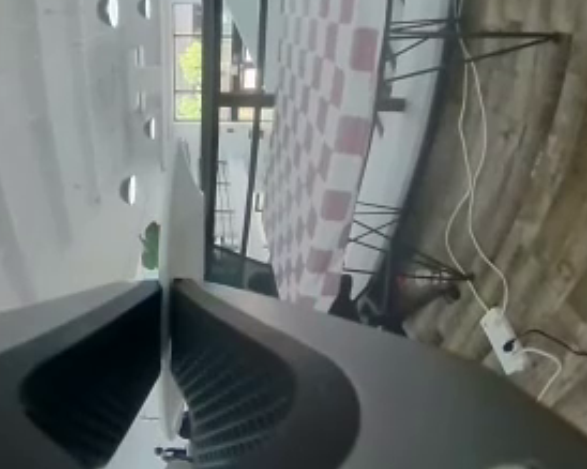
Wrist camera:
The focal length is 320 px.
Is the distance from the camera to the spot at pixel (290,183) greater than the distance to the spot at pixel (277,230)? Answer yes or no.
no
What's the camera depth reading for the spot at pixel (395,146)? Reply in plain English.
The distance between the lens and the spot at pixel (395,146) is 5.6 ft.
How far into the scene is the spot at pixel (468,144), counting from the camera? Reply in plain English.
Measured from the camera, the spot at pixel (468,144) is 4.7 ft away.
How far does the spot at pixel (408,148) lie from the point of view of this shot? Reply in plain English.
The estimated depth of the spot at pixel (408,148) from the camera is 5.4 ft.
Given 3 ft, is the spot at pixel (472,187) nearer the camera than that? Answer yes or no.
no
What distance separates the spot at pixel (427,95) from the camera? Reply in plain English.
From where the picture was taken, the spot at pixel (427,95) is about 4.8 ft away.
